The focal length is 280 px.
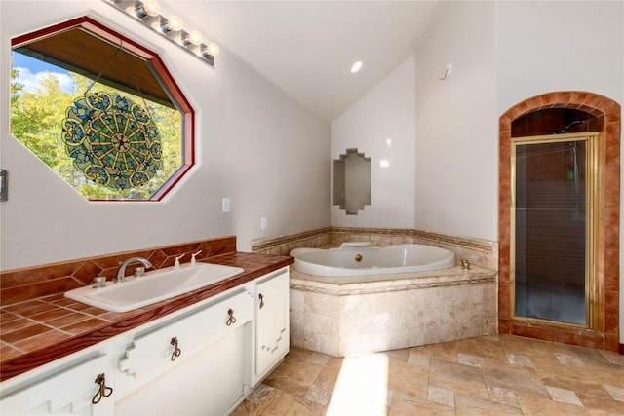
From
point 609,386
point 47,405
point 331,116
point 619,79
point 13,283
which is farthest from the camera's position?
point 331,116

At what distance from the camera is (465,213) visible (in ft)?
9.41

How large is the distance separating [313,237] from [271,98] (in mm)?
1732

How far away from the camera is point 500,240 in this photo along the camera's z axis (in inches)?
100.0

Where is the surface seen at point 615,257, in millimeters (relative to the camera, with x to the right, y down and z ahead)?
(2435, 399, 2264)

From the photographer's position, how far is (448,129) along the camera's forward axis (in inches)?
122

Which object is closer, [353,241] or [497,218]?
[497,218]

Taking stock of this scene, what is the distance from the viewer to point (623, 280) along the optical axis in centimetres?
224

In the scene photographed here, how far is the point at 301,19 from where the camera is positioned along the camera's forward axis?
85.3 inches

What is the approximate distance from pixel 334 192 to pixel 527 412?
10.1ft

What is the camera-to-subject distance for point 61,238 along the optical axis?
125cm

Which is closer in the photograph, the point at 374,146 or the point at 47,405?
the point at 47,405

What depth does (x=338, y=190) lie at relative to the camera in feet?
14.0

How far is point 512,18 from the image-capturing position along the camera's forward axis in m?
2.45

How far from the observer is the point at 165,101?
1.82 metres

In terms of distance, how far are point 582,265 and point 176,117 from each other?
3466 millimetres

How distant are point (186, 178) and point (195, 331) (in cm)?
100

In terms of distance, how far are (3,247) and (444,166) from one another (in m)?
3.45

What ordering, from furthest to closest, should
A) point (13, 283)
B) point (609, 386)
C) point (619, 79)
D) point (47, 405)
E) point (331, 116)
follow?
point (331, 116)
point (619, 79)
point (609, 386)
point (13, 283)
point (47, 405)

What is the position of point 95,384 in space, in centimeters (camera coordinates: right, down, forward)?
(-67, 55, 87)

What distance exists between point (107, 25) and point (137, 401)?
5.70ft

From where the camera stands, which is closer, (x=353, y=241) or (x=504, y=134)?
(x=504, y=134)

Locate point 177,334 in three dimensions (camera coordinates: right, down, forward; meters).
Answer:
(-0.55, 0.52, 1.15)
